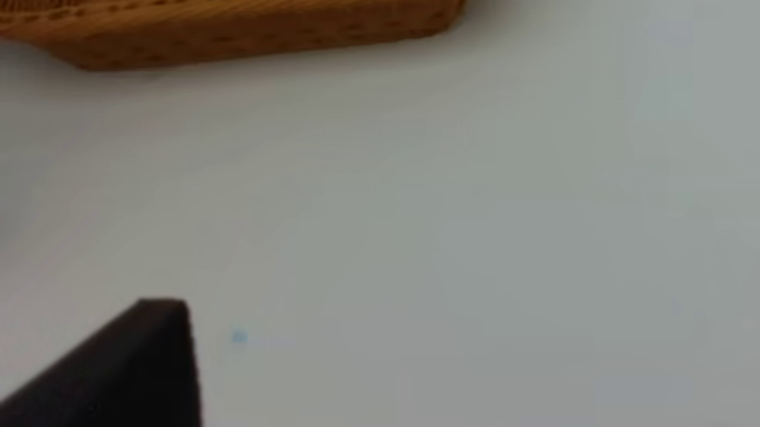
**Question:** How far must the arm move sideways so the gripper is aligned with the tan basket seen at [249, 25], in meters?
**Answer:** 0.137 m to the left.

